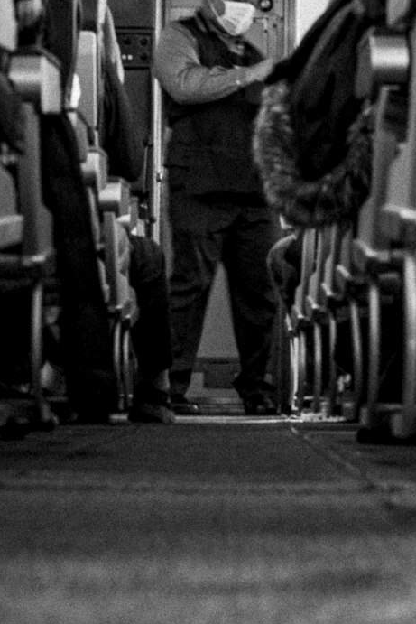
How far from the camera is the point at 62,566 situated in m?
1.33

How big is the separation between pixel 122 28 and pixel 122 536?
872 cm

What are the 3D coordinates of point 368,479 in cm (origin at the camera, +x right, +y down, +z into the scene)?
(26, 27, 238)

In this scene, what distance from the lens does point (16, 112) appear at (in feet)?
9.90

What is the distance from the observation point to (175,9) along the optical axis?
10.8 meters

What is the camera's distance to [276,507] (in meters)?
1.89

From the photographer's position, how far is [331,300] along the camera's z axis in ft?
12.4

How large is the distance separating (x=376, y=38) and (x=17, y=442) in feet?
4.33

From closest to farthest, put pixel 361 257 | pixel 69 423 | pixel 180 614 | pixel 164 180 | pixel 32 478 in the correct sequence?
pixel 180 614 → pixel 32 478 → pixel 361 257 → pixel 69 423 → pixel 164 180

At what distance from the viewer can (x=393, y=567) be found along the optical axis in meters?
1.33

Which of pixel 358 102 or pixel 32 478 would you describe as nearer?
pixel 32 478

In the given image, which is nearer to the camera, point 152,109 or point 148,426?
point 148,426

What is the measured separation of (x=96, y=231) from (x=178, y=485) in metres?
1.52

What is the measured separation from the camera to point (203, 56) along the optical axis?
807 centimetres

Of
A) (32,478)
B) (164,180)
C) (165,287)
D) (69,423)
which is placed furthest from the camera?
(164,180)

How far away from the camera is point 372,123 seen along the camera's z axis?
9.98 feet

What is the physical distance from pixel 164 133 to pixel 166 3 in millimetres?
1402

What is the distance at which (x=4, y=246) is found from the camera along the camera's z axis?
3.03m

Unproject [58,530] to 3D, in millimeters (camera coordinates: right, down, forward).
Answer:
(-162, 237, 1600)

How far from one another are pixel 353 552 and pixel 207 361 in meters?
8.89

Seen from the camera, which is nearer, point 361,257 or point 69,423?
point 361,257

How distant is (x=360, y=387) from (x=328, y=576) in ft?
6.43

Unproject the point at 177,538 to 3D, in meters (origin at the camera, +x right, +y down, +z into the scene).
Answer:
(-0.03, 0.23, 1.54)
